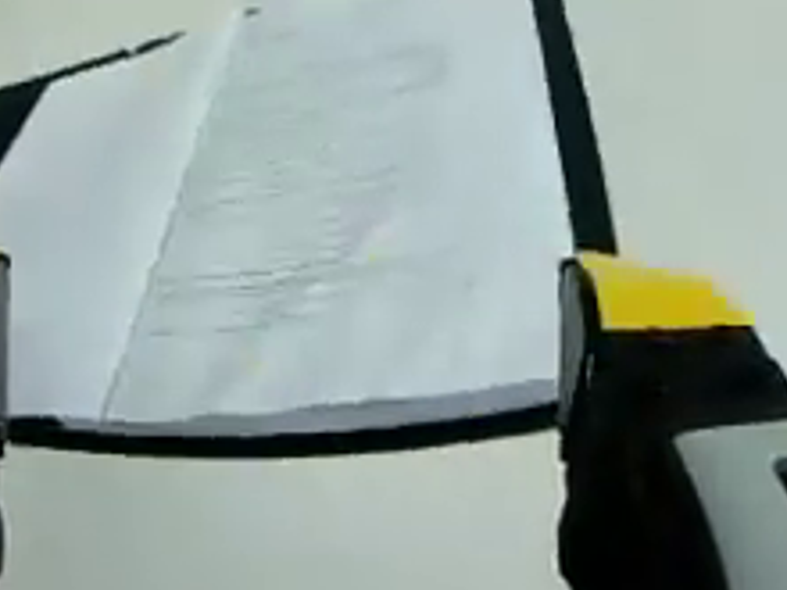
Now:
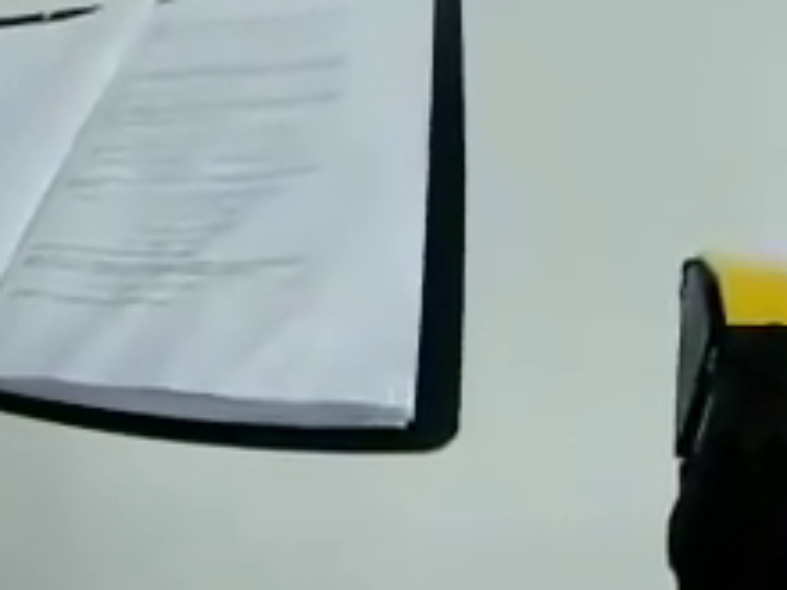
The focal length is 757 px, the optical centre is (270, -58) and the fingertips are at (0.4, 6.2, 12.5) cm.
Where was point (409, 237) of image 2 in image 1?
[551, 205]
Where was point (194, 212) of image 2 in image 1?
[327, 218]
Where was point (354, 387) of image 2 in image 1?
[526, 365]
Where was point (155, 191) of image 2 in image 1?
[282, 204]
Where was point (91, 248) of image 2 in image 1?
[226, 273]
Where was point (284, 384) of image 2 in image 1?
[453, 376]
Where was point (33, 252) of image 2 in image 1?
[166, 288]
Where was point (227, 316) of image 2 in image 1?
[381, 318]
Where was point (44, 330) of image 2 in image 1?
[191, 366]
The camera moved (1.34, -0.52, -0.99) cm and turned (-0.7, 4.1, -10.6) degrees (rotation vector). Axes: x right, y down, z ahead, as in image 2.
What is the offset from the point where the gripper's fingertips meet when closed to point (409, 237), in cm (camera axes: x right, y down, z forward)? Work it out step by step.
In image 1: (551, 205)
Lens distortion: too large to triangulate
Depth by eye ≈ 27.5 cm
Right of the camera ≈ 5.4 cm
Down from the camera ≈ 11.5 cm
From the fingertips = (right, down, depth) − fingertips = (5.4, 11.5, 27.5) − (0.4, 6.2, 12.5) = (5.0, 5.3, 15.0) cm
If I closed now, would that point be between the fingertips? no
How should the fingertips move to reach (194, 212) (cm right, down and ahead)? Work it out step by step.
In image 1: (327, 218)
Lens distortion: too large to triangulate
Depth by eye ≈ 31.8 cm
Right of the camera ≈ -3.3 cm
Down from the camera ≈ 11.9 cm
From the fingertips = (right, down, depth) − fingertips = (-3.3, 11.9, 31.8) − (0.4, 6.2, 12.5) = (-3.7, 5.7, 19.3) cm
If I closed now, would that point be between the fingertips? no
